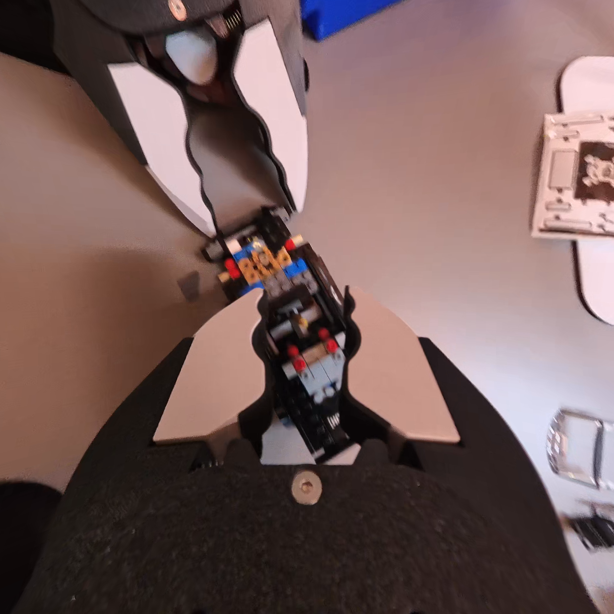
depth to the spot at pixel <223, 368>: 8.1 cm
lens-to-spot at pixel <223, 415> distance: 6.7 cm
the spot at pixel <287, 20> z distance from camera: 12.2 cm
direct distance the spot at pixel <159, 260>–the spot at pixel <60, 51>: 10.8 cm
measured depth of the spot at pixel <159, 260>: 18.7 cm
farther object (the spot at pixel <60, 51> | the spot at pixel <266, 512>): the spot at pixel <60, 51>
